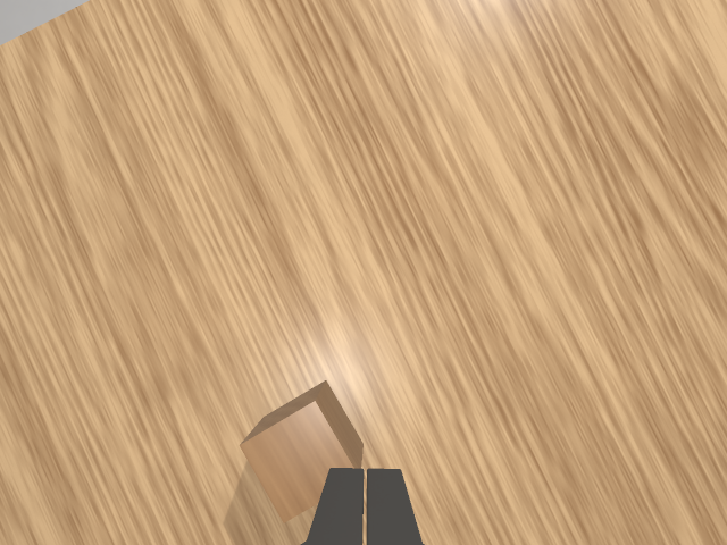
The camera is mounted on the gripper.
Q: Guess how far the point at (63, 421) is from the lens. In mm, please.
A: Its depth is about 281 millimeters.
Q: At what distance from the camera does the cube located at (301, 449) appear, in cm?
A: The depth is 22.7 centimeters.
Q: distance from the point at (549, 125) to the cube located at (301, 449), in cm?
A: They're about 25.1 centimeters apart.
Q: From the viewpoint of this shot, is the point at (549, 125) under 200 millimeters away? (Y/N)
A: N.
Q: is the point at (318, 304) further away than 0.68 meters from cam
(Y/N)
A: N.
